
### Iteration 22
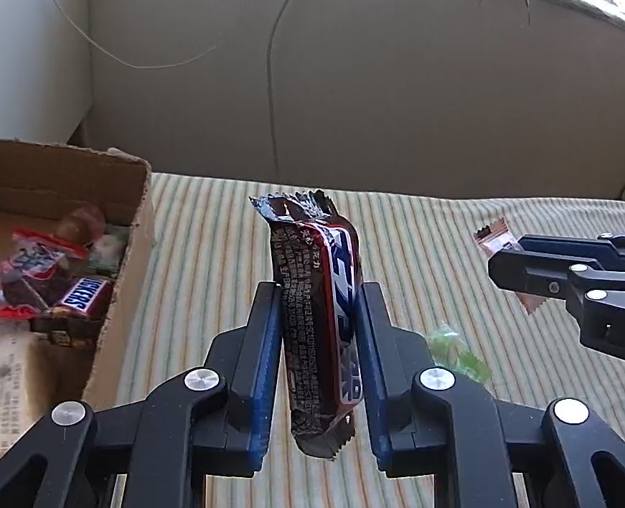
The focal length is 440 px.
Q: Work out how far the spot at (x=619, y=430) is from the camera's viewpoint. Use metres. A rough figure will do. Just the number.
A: 0.24
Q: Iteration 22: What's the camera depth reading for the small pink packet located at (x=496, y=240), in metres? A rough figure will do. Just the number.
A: 0.21
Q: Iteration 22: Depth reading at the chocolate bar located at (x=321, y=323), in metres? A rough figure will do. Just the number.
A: 0.11

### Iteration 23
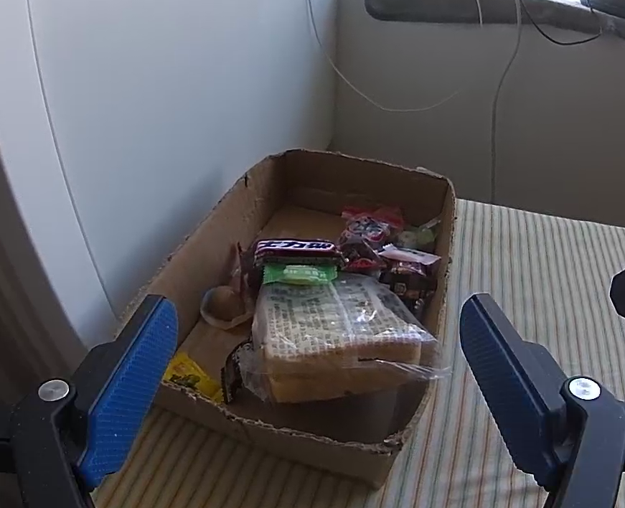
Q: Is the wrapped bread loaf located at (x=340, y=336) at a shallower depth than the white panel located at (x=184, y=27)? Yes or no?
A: yes
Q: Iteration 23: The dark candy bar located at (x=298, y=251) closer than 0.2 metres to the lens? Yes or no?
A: no
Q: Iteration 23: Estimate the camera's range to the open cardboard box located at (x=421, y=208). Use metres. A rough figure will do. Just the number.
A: 0.39
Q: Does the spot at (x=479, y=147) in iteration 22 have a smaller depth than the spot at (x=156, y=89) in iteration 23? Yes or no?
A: no
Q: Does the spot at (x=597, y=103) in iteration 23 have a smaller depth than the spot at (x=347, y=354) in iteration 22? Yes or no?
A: no
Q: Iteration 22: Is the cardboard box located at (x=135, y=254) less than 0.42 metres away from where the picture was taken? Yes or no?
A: yes
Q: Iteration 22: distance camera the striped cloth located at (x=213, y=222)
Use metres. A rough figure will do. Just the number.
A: 0.32
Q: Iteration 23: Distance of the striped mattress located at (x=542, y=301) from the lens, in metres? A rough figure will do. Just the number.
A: 0.34
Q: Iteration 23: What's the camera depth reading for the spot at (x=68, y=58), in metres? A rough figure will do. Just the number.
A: 0.19
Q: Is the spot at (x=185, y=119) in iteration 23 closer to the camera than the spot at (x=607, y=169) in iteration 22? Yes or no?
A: yes
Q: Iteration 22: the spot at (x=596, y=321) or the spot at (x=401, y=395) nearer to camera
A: spot at (x=401, y=395)
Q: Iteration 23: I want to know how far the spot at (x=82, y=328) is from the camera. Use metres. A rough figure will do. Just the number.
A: 0.25
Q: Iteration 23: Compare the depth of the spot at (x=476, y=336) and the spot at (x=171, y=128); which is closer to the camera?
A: spot at (x=476, y=336)
